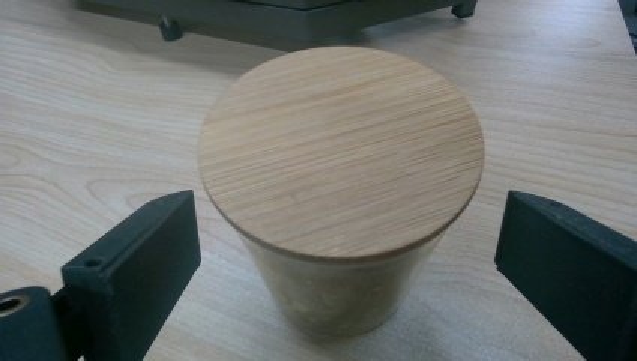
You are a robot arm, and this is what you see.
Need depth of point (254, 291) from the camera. about 13.4 cm
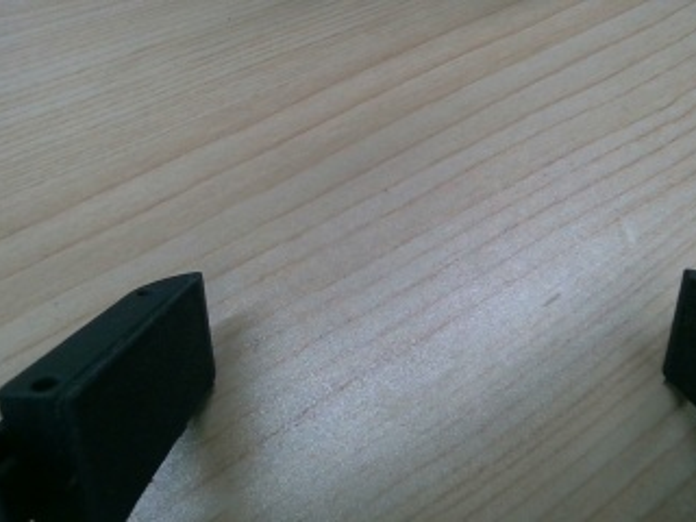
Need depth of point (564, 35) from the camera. about 15.7 cm
